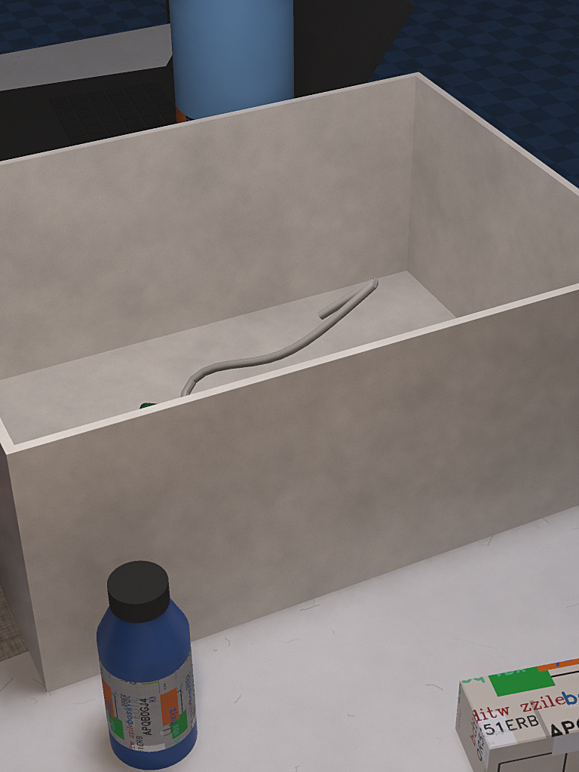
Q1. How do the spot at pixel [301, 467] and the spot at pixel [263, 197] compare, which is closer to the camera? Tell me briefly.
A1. The spot at pixel [301, 467] is nearer.

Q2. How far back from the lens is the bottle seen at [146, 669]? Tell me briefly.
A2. Close to 675 millimeters.

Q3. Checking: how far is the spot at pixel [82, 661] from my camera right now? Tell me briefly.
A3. 761 millimeters from the camera.

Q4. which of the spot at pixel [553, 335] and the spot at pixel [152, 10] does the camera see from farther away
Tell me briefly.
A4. That would be the spot at pixel [152, 10].

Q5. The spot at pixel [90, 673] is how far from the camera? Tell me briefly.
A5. The depth is 769 millimeters.

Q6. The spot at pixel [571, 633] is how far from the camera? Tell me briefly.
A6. Its depth is about 794 millimeters.

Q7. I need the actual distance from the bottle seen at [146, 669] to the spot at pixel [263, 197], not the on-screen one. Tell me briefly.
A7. Straight line: 438 millimeters.

